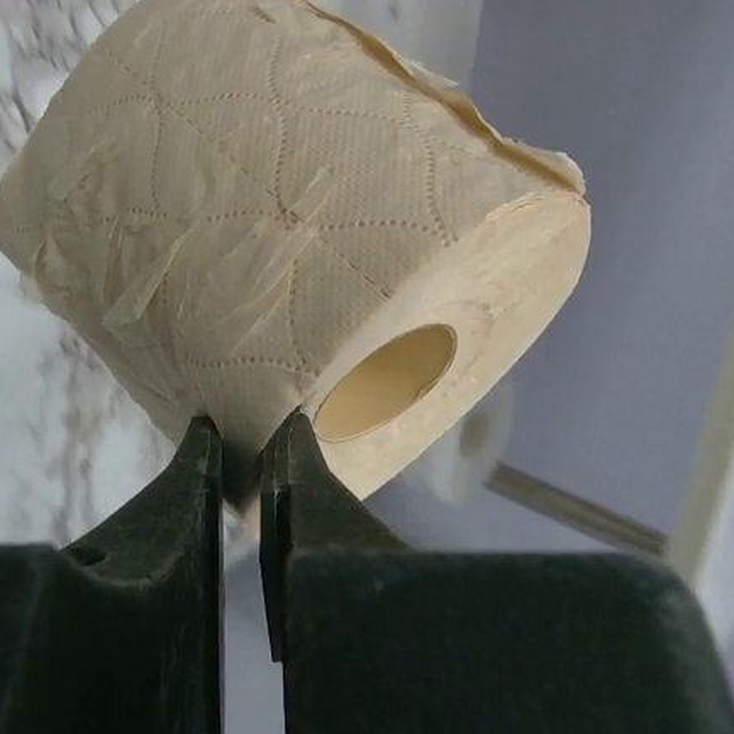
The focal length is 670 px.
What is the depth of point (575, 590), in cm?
3.3
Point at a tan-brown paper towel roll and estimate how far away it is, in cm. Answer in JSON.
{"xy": [260, 207], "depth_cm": 12.2}
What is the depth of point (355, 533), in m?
0.08
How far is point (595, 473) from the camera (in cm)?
65.1
